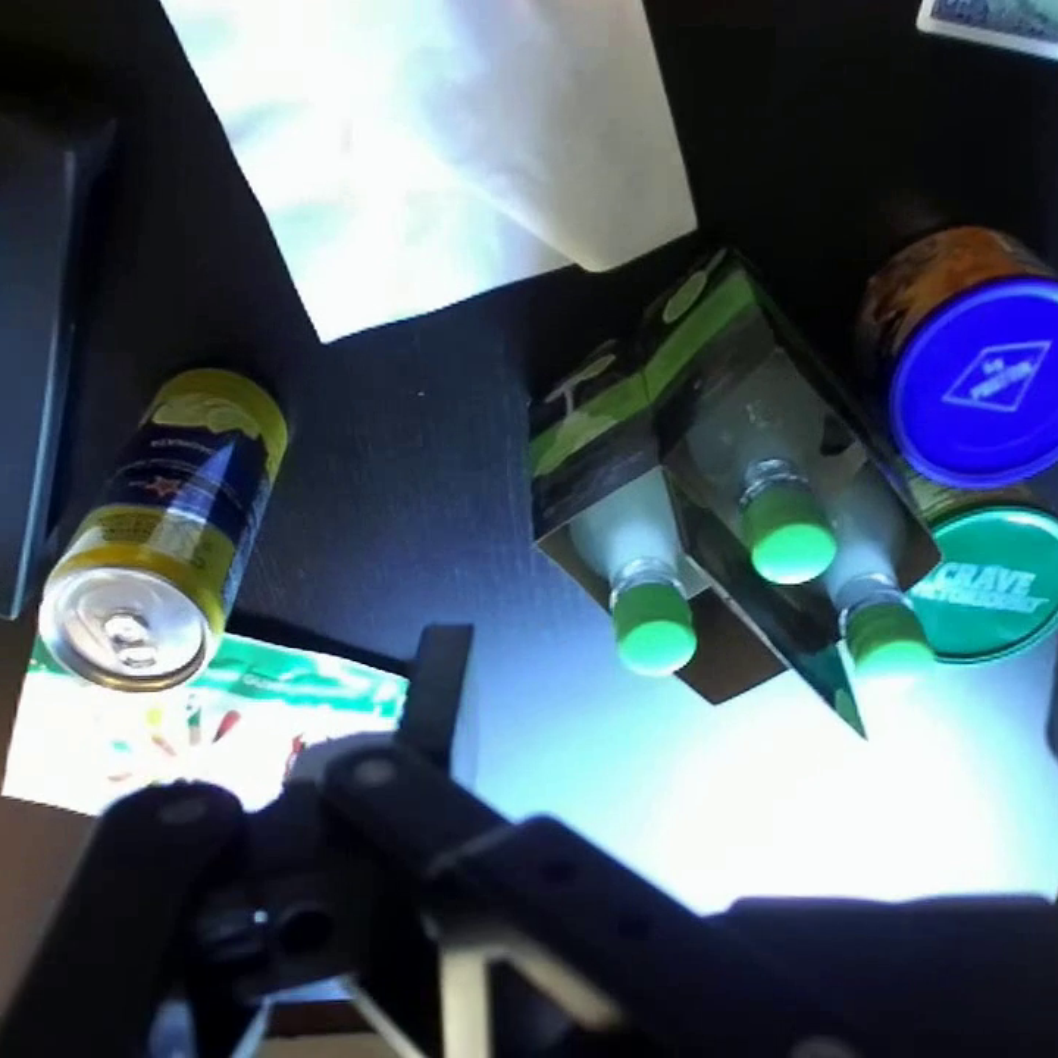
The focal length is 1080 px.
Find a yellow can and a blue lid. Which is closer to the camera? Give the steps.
Yellow can: pixel (146, 575), depth ≈ 34.3 cm
Blue lid: pixel (1002, 387), depth ≈ 40.9 cm
Comparison: 34.3 < 40.9
Closer to the camera: yellow can
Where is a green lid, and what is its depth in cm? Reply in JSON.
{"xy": [995, 597], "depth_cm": 47.1}
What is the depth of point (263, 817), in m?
0.11
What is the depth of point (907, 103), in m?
0.41
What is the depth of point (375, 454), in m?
0.48
